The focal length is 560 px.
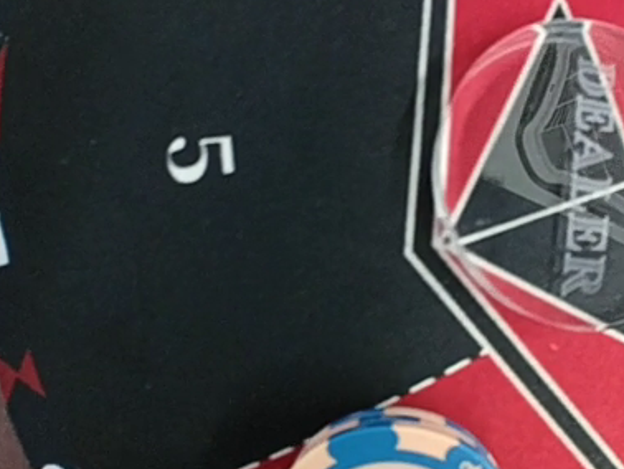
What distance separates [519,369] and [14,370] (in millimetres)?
107

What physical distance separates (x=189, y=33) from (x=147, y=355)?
0.07m

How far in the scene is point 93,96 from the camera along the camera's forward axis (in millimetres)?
111

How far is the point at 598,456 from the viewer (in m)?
0.10

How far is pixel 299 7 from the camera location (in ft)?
0.35

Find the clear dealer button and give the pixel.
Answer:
[581, 174]

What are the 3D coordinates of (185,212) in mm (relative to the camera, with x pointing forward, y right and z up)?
(108, -25, 4)

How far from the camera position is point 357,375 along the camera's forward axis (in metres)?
0.10

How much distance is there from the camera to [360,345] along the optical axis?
0.337 ft

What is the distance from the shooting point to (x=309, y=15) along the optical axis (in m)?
0.11

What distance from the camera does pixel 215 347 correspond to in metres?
0.11

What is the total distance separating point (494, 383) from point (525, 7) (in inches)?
3.05

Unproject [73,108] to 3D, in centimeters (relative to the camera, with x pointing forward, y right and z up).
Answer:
(11.2, -5.2, 2.7)

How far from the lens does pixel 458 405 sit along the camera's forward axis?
100 millimetres

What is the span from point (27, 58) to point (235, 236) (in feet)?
0.22
